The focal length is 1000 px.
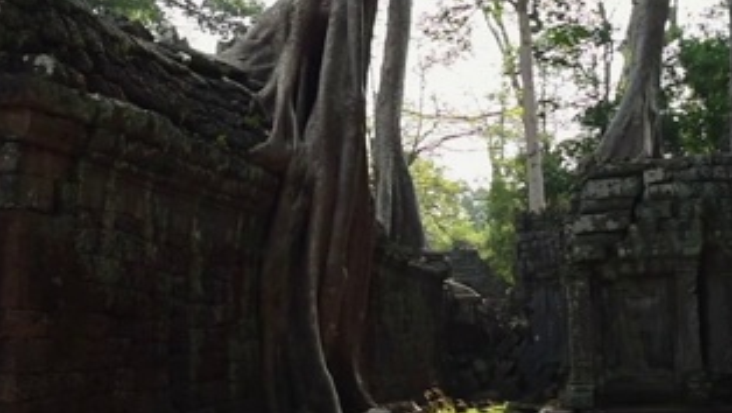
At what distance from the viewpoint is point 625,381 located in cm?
961

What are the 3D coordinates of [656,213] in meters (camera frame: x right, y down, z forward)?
(2.82, 0.06, 9.78)

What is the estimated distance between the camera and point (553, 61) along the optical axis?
18.8 m

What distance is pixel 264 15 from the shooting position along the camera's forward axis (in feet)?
27.5

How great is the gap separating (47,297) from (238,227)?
217 centimetres

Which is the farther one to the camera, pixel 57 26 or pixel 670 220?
pixel 670 220

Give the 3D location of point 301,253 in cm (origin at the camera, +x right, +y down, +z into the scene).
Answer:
(-44, 31, 683)

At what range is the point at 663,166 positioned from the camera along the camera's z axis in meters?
10.2

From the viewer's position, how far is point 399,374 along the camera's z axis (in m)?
11.5

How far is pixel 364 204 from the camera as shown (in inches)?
294

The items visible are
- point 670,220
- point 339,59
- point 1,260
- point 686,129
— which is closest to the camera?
point 1,260

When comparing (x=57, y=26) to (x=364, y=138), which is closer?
(x=57, y=26)

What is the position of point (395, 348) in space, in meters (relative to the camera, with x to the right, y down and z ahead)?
(0.33, 1.59, 11.41)

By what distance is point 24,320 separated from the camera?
421 cm

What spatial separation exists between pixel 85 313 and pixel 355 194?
2.84m

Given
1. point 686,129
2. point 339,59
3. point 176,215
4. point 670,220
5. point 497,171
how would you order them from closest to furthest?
point 176,215, point 339,59, point 670,220, point 686,129, point 497,171

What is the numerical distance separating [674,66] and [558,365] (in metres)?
6.65

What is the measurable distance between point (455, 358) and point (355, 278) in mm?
7961

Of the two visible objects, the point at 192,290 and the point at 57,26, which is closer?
the point at 57,26

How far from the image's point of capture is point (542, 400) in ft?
43.0

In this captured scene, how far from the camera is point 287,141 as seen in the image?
6.96m

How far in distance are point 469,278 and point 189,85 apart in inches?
593

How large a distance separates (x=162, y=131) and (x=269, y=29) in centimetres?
323
